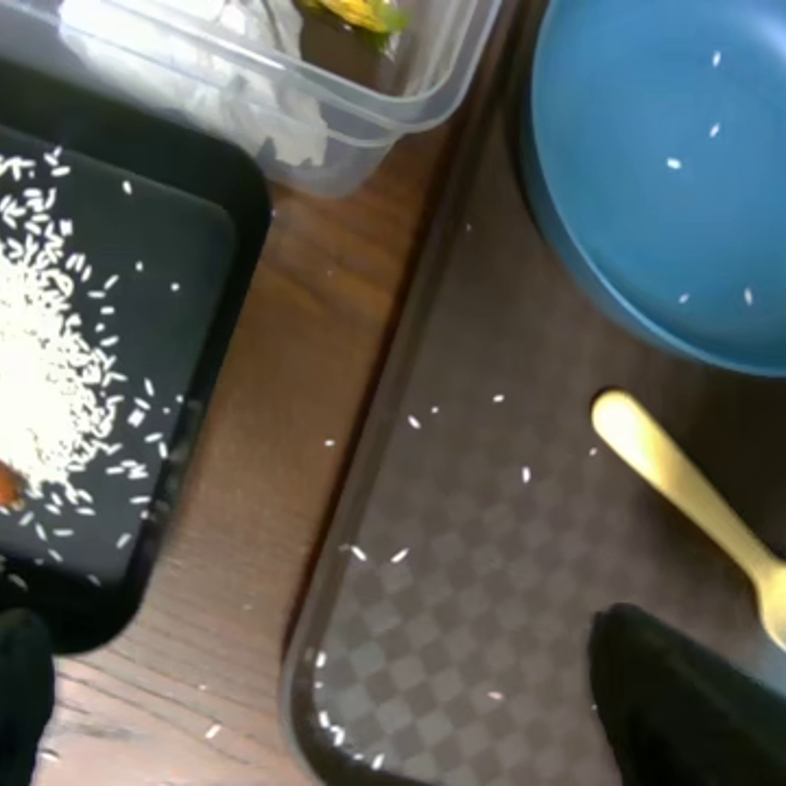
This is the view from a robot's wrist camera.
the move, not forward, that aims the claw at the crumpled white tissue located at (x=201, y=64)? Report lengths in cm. left 3.5cm, up 6.7cm
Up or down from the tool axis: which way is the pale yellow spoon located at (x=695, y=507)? down
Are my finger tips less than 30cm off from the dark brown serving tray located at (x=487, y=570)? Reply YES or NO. YES
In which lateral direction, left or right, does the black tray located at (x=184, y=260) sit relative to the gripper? left
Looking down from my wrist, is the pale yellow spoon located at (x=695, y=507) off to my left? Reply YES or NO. NO
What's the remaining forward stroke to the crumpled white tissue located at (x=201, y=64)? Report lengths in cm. roughly 17.5cm
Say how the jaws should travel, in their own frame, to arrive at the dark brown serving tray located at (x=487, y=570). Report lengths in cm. right 7.2cm, down 12.4cm, forward 16.3cm
